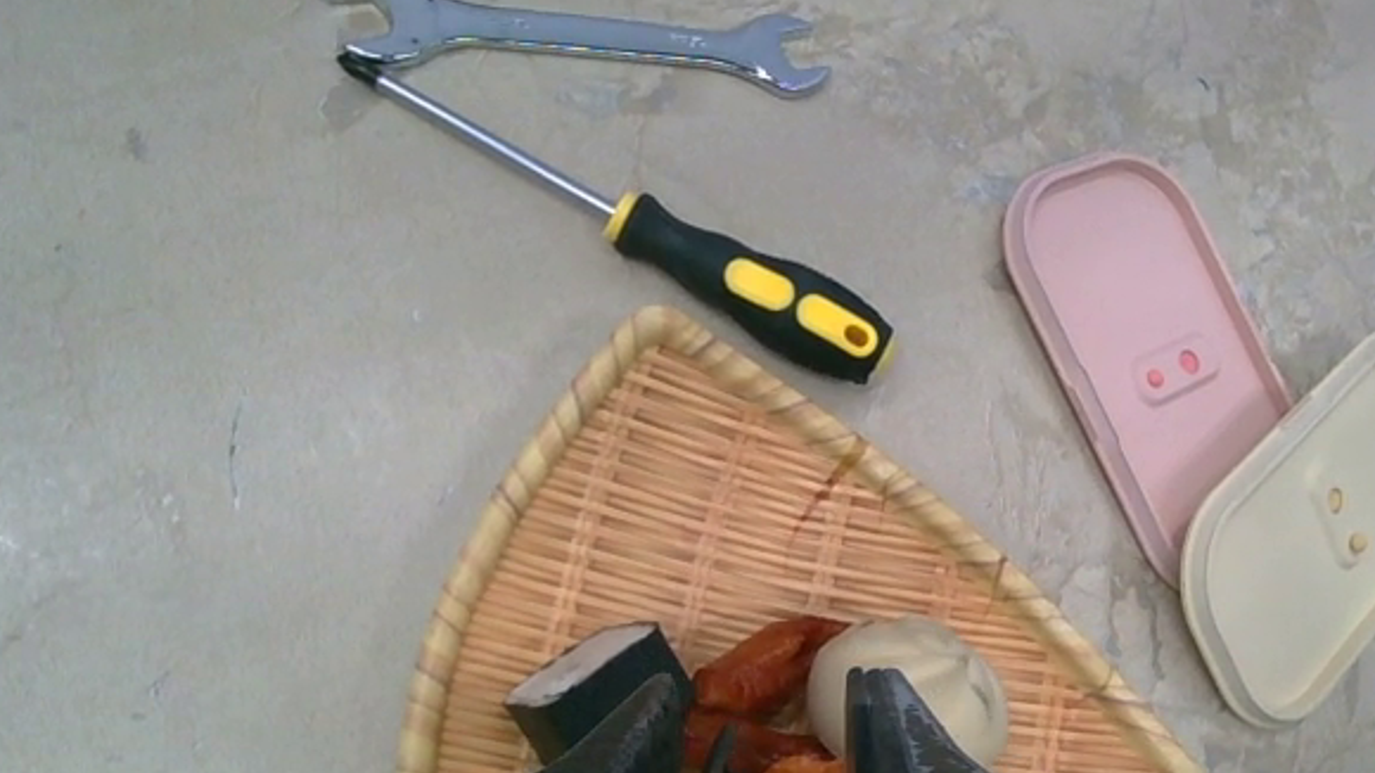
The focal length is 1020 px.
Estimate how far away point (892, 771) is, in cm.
10.4
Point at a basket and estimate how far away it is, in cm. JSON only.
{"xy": [702, 513], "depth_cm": 31.6}
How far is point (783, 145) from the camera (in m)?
0.379
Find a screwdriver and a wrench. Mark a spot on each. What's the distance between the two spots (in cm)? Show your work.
Screwdriver: at (792, 307), depth ≈ 33.2 cm
Wrench: at (437, 22), depth ≈ 33.7 cm
Offset across the image ≈ 15.3 cm
Depth offset = 33.7 − 33.2 = 0.5 cm
Total distance = √(offset across the image² + depth offset²) = √(15.3² + 0.5²) = 15.3 cm
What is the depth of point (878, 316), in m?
0.376
